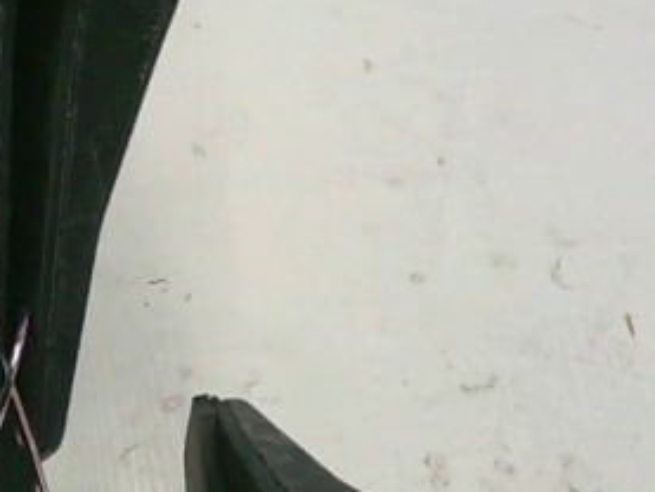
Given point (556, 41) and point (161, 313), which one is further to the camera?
point (556, 41)

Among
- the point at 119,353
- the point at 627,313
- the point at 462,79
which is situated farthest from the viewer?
the point at 462,79

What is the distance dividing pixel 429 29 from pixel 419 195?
0.394 ft

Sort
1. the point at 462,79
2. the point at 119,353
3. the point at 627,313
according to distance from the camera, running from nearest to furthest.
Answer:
the point at 119,353 < the point at 627,313 < the point at 462,79

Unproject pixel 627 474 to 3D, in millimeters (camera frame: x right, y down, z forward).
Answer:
(134, 106, 509)

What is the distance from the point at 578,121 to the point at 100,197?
50.0 cm

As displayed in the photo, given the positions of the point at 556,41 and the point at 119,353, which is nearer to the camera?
the point at 119,353

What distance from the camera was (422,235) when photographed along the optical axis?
0.546 metres

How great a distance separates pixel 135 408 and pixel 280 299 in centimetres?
9.2

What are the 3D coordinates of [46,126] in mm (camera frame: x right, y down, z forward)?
(-41, -17, 145)

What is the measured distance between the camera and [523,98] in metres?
0.619

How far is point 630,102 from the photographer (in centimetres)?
64.2

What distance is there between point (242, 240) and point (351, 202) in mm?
64

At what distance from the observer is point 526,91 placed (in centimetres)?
62.3

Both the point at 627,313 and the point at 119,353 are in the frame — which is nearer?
the point at 119,353

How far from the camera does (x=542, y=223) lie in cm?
57.4

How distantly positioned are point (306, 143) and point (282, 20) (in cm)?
8.6

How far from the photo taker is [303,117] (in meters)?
0.565

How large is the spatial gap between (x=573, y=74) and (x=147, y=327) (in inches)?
12.12

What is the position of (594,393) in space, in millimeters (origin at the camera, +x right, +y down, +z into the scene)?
(123, 71, 527)

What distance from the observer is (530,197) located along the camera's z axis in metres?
0.581

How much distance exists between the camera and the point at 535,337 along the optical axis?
53.4 cm

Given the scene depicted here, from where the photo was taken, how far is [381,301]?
51.8 cm
